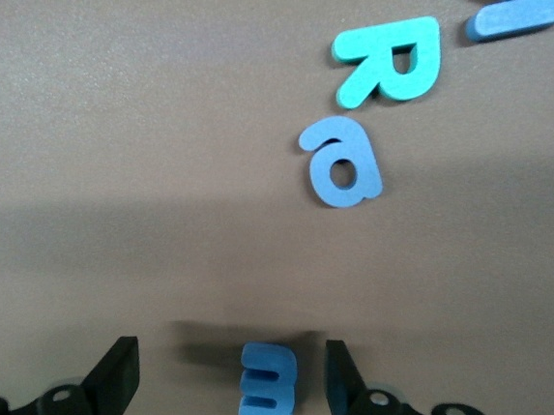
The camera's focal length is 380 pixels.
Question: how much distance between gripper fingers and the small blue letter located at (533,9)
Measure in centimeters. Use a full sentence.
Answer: Measured from the fingertips, the small blue letter located at (533,9) is 16.9 cm away.

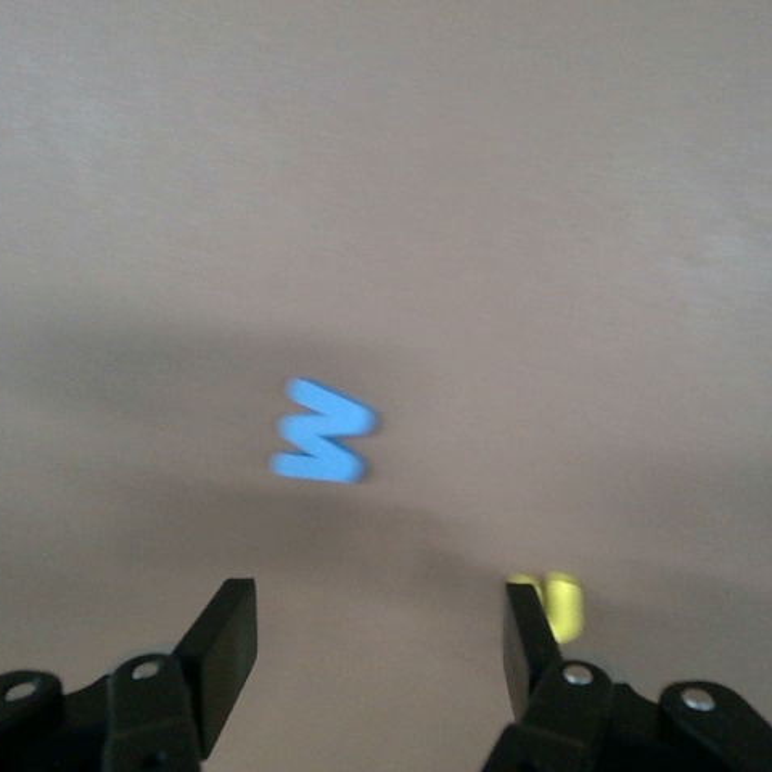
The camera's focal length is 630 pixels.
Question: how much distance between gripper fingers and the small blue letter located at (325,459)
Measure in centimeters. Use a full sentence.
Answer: Measured from the fingertips, the small blue letter located at (325,459) is 8.4 cm away.

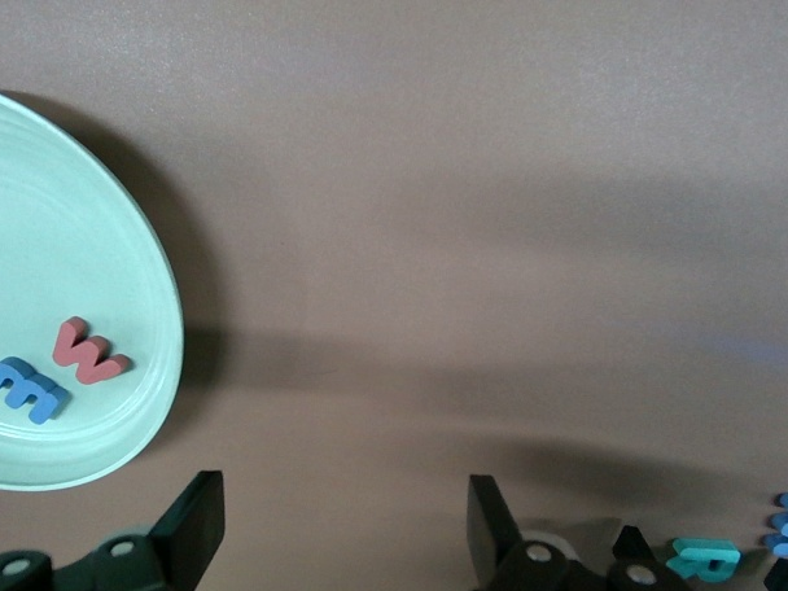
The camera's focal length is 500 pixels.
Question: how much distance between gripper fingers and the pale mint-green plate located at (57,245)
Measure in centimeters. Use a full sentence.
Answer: Measured from the fingertips, the pale mint-green plate located at (57,245) is 18.9 cm away.

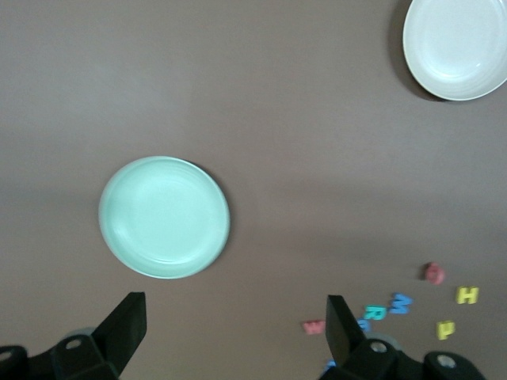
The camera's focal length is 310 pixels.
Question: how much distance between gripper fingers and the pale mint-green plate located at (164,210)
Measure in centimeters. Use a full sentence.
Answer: Measured from the fingertips, the pale mint-green plate located at (164,210) is 37.0 cm away.

